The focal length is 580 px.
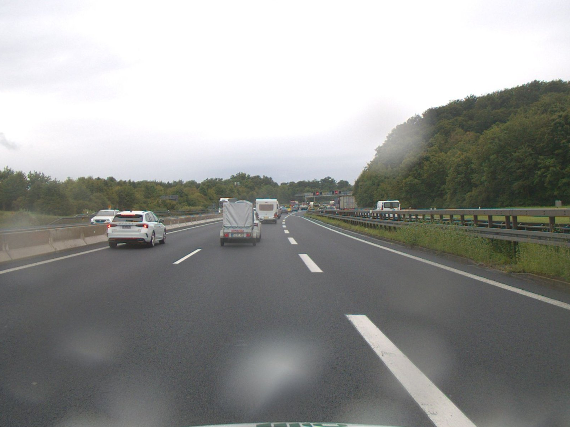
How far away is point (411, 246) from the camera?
25.0 metres

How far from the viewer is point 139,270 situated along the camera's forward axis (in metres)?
14.7

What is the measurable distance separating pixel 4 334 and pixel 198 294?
404cm

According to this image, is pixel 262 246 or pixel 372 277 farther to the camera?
pixel 262 246

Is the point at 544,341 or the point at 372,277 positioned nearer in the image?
the point at 544,341

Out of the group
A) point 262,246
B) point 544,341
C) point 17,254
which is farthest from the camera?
point 262,246

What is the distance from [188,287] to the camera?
37.5ft

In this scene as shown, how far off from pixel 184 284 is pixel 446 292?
528cm

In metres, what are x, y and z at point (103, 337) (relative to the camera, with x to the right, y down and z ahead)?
(-2.19, 1.43, 6.91)

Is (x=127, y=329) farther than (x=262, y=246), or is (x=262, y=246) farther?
(x=262, y=246)

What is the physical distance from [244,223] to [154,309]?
14.8m

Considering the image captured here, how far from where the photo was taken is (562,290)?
12.3 meters

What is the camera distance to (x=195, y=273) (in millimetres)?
13830

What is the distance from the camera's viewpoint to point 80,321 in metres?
7.82

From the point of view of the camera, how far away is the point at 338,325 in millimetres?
7761

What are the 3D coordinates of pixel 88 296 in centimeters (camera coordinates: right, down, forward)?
(-348, 142, 1015)

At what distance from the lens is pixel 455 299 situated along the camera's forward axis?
10046 millimetres

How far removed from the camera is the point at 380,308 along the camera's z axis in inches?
360

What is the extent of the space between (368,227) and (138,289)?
28.1m

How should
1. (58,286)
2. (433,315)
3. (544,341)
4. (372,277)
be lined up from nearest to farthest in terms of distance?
(544,341) < (433,315) < (58,286) < (372,277)

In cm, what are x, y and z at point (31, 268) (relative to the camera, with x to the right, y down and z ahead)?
(-664, 139, 1493)

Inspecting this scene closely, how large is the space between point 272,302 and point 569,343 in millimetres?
4544

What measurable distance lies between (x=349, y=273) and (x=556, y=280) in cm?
458
